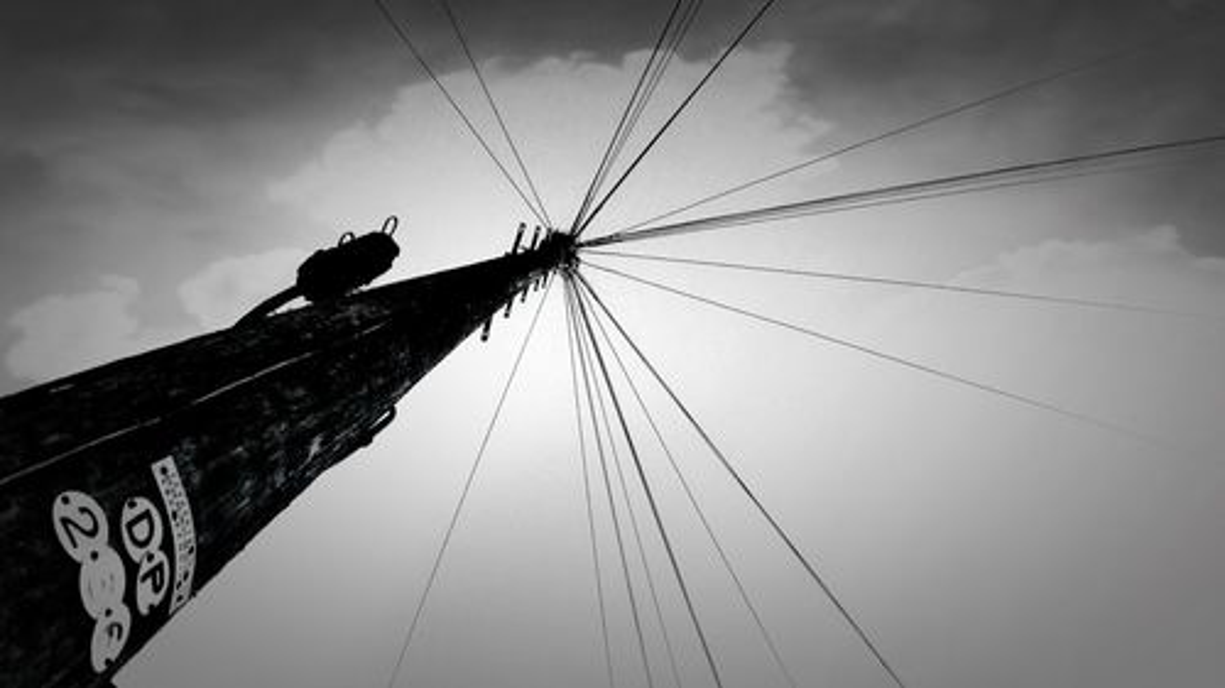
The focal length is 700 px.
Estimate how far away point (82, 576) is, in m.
0.494
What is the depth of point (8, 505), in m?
0.464
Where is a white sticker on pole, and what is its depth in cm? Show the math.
Location: (177, 530)
Edges: (167, 456), (184, 603)
Size in pixels = sqrt((184 - 167)**2 + (603 - 456)**2) = 148 px
Real size ~ 12.0 cm
Distance = focal length * real size / size in pixels = 700 * 12.0 / 148 = 56.8 cm
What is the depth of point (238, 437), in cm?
62.3
